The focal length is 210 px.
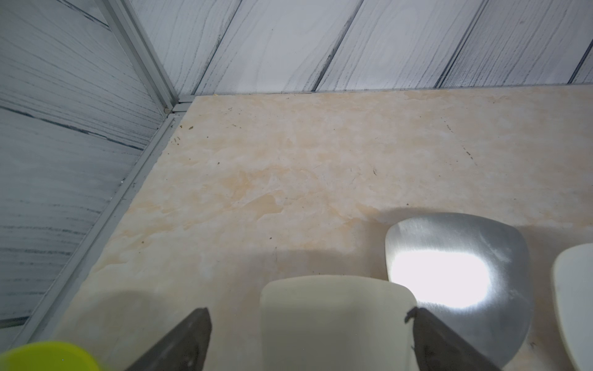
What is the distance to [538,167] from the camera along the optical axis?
24.7 cm

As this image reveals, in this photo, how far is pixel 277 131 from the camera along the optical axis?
30.0 cm

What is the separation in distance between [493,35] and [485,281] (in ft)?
1.220

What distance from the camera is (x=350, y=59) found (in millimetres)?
334

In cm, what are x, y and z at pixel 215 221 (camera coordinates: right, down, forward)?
(-9.2, 2.4, 21.5)

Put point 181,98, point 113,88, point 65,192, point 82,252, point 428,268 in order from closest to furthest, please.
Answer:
1. point 428,268
2. point 82,252
3. point 65,192
4. point 113,88
5. point 181,98

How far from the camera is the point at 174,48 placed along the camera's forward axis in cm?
33.4

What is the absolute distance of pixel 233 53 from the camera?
0.334 m

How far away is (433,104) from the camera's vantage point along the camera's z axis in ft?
1.084

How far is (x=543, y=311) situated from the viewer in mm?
155

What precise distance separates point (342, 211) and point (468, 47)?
341 mm

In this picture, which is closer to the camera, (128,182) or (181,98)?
(128,182)

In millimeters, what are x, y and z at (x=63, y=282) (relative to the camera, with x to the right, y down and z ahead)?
(-220, 73, 189)

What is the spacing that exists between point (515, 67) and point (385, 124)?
256mm

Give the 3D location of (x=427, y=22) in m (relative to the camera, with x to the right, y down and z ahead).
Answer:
(0.181, -0.239, 0.303)

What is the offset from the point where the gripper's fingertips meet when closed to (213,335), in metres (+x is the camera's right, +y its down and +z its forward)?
(-0.068, 0.047, 0.060)

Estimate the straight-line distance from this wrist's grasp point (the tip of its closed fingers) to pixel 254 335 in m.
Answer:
0.083

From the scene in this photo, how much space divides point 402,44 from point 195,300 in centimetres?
41.5

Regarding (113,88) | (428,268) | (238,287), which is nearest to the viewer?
(428,268)

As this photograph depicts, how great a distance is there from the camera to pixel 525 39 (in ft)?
1.047

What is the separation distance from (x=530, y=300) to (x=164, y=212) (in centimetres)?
32.1

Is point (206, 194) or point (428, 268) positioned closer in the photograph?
point (428, 268)

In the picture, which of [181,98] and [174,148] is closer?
[174,148]

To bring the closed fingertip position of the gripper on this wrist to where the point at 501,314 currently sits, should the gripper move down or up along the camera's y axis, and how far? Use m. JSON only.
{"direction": "down", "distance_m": 0.023}

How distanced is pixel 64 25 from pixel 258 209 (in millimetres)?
318

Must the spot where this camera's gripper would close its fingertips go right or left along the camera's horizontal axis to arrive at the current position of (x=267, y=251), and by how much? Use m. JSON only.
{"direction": "left", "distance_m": 0.034}

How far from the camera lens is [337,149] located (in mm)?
274
